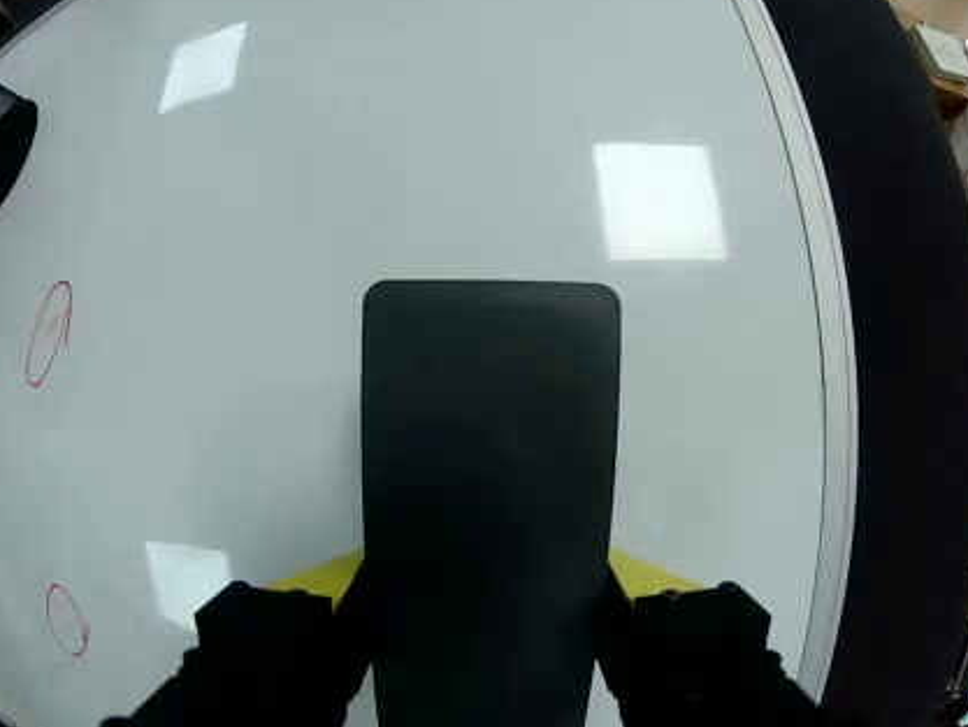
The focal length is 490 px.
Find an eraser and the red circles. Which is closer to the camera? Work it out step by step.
Eraser: at (490, 516), depth ≈ 8.8 cm
Red circles: at (52, 335), depth ≈ 17.3 cm
Compare the depths: 8.8 < 17.3
Answer: eraser
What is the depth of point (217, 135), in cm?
16.7
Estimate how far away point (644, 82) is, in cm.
15.4
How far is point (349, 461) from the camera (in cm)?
15.8
